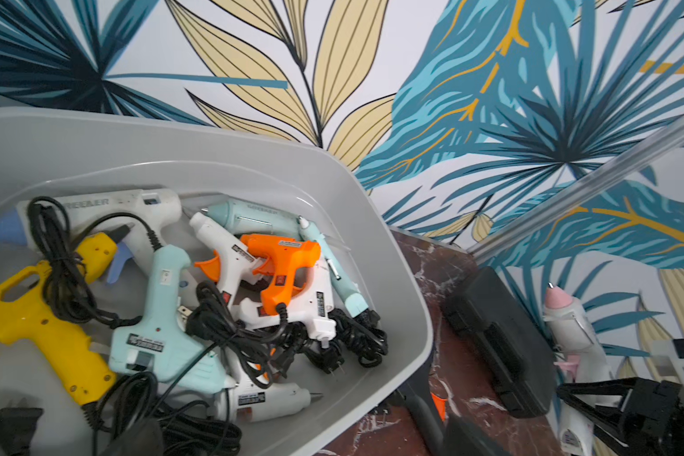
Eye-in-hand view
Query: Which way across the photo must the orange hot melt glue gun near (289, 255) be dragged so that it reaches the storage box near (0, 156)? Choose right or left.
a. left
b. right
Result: a. left
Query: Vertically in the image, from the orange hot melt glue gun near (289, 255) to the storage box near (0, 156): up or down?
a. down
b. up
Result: b. up
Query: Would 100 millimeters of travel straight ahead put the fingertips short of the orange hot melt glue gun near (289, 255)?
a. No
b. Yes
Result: b. Yes
